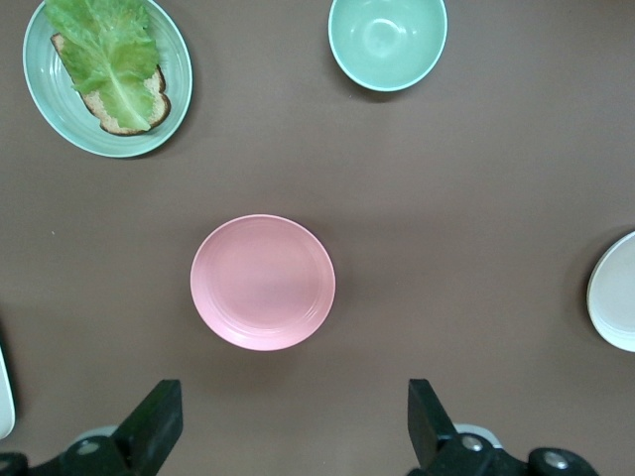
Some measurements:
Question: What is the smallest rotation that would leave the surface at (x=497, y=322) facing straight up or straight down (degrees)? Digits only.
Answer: 0

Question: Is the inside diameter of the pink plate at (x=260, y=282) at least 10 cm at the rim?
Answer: yes

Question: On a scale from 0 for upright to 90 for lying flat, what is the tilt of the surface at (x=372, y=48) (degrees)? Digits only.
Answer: 84

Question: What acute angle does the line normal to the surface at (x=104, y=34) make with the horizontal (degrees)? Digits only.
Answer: 81

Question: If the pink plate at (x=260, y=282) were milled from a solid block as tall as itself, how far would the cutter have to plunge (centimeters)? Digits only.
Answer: 2

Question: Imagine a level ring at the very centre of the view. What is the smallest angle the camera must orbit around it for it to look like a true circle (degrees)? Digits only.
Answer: 13

